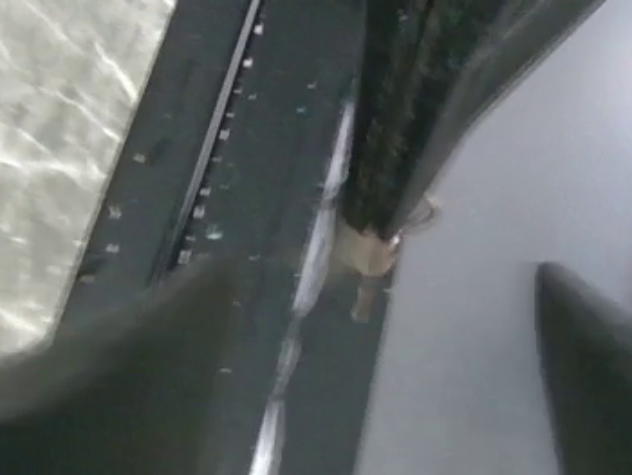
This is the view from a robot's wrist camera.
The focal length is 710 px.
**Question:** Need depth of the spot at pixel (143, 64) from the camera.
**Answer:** Depth: 34.2 centimeters.

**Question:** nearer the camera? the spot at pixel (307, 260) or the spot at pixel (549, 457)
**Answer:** The spot at pixel (307, 260) is the nearer one.

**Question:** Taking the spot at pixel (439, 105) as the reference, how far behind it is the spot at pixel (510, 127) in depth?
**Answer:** Just about 33.8 centimeters.

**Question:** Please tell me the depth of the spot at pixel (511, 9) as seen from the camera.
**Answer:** 10.3 centimeters.

